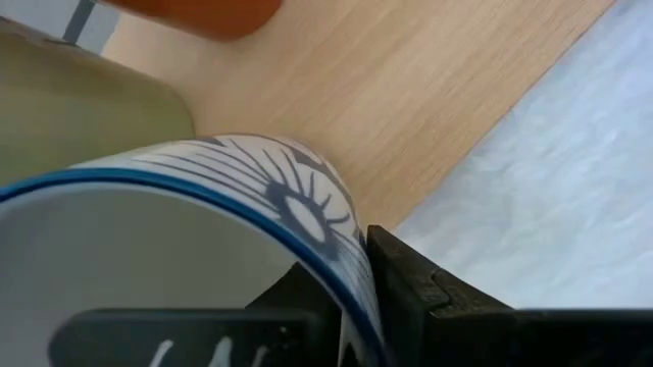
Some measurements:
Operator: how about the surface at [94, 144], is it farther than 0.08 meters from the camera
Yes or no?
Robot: Yes.
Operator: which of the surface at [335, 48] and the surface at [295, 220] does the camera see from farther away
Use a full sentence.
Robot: In this photo, of the surface at [335, 48] and the surface at [295, 220], the more distant one is the surface at [335, 48].
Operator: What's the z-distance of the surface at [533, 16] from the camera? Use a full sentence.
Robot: In camera coordinates, the surface at [533, 16] has a depth of 0.13 meters.
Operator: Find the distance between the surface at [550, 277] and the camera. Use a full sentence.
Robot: In this image, the depth of the surface at [550, 277] is roughly 0.18 meters.
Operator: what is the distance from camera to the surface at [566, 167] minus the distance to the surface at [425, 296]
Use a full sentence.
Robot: How much farther the surface at [566, 167] is than the surface at [425, 296] from the camera: 0.11 meters.
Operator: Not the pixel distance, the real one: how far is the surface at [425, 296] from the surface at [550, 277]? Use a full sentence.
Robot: Measured in 3D, the distance from the surface at [425, 296] to the surface at [550, 277] is 0.16 meters.
